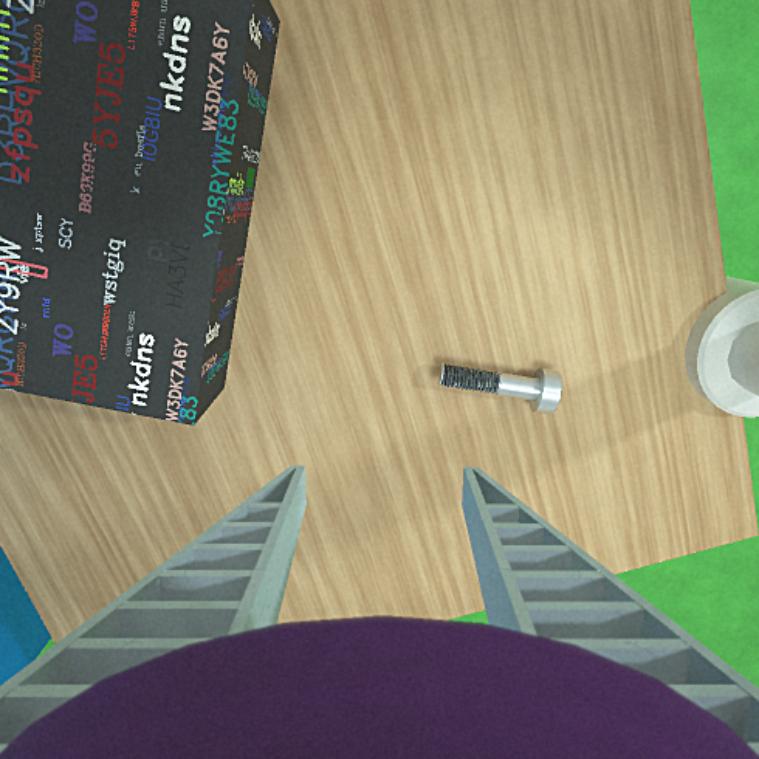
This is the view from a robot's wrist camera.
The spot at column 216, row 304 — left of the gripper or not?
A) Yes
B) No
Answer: A
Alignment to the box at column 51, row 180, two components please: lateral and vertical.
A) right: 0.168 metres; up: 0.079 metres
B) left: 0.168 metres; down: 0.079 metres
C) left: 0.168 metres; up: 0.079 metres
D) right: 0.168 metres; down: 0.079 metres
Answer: C
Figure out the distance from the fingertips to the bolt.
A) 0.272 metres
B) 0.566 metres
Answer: A
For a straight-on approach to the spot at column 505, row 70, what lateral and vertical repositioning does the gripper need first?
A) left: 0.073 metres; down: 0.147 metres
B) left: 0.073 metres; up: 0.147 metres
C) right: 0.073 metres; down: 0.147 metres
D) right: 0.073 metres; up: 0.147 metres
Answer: D
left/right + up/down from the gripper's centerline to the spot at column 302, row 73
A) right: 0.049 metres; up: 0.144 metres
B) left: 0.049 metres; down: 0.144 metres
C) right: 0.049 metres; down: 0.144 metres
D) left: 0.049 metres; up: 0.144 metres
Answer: D
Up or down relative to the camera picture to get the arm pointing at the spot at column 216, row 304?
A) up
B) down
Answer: A
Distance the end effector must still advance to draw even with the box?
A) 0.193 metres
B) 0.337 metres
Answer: A
